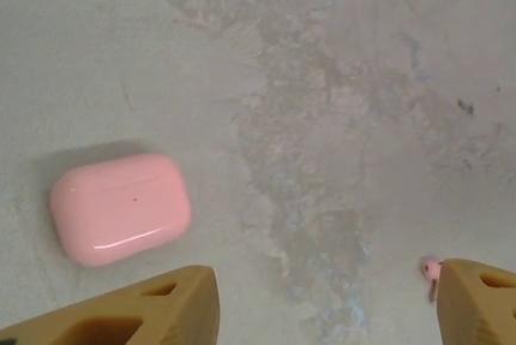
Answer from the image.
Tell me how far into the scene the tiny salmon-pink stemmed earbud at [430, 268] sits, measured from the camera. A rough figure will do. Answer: Roughly 35 cm.
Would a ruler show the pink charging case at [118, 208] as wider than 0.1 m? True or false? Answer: False.
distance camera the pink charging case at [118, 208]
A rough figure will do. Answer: Roughly 21 cm.
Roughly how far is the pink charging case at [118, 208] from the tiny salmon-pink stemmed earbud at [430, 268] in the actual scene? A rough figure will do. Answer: Roughly 24 cm.
